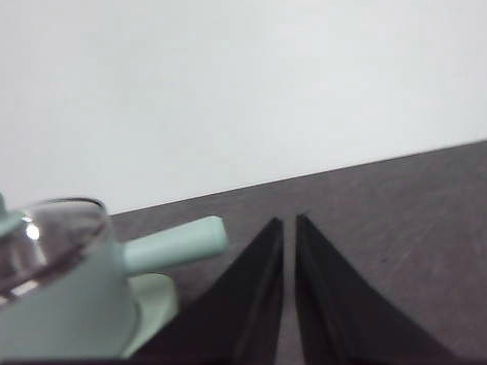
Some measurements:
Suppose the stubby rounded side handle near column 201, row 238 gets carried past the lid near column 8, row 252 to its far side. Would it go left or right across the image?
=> left
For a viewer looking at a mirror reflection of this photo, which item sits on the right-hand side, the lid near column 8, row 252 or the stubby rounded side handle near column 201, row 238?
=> the lid
